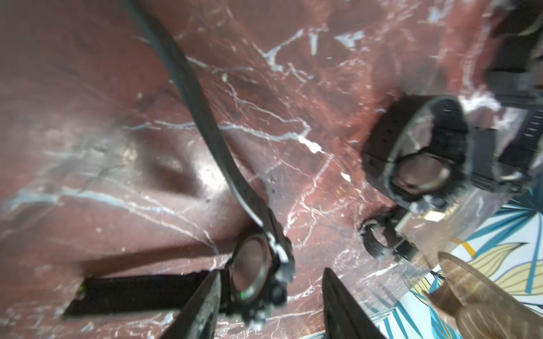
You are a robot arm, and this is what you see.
[request] Check the distance from my fingertips to the black watch @ <252, 273>.
[reply] 2.0 centimeters
